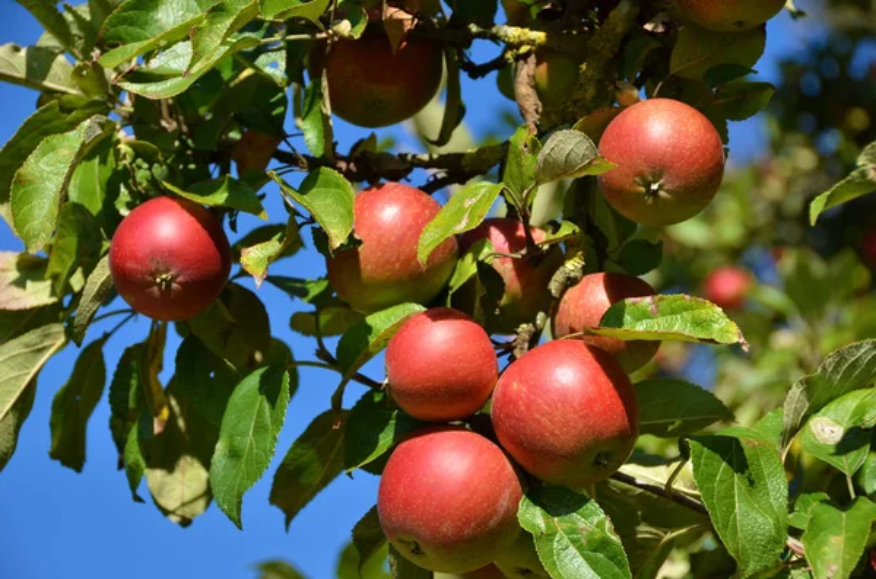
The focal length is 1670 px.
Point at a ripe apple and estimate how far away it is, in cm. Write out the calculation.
Location: (448, 500)
Edges: (413, 436), (485, 565)
Size in the image = √((485 - 413)² + (565 - 436)²) = 148 px
Physical size ≈ 7.1 cm
Depth = focal length × physical size / size in the image = 1670 × 7.1 / 148 = 80.1 cm
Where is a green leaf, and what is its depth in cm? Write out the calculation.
Location: (669, 321)
Edges: (586, 330), (738, 327)
Size in the image = √((738 - 586)² + (330 - 327)²) = 152 px
Physical size ≈ 7.2 cm
Depth = focal length × physical size / size in the image = 1670 × 7.2 / 152 = 79.1 cm
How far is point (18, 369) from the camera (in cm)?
98.6
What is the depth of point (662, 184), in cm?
82.8
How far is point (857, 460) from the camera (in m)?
0.84
